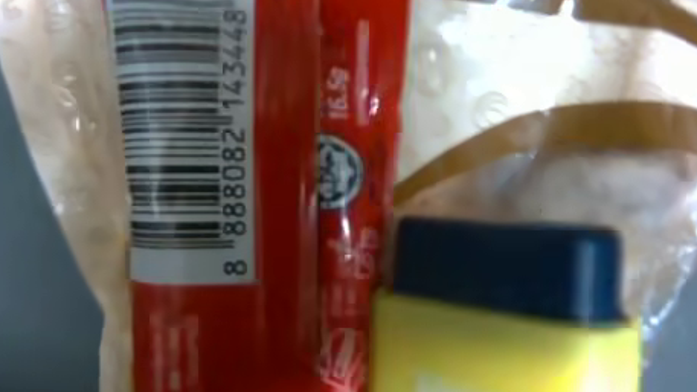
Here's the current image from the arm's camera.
Tell me how far into the scene the red packet at (x=215, y=380) sits, measured from the camera. 57 millimetres
what depth is the spot at (x=221, y=168) at 57 millimetres
Range to the yellow box at (x=505, y=380)? 51 millimetres
Determine the distance from the red packet at (x=215, y=380) to the yellow box at (x=505, y=380). 33 millimetres
In this picture, how far from the camera is the spot at (x=211, y=197)? 57 millimetres
